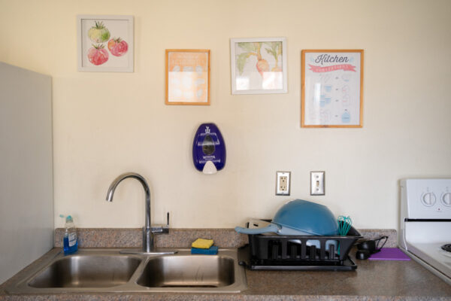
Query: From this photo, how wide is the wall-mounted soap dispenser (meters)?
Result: about 0.13 m
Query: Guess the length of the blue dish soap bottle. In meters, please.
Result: about 0.15 m
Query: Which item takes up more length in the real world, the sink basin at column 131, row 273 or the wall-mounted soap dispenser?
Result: the sink basin
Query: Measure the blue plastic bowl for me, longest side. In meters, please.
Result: about 0.23 m
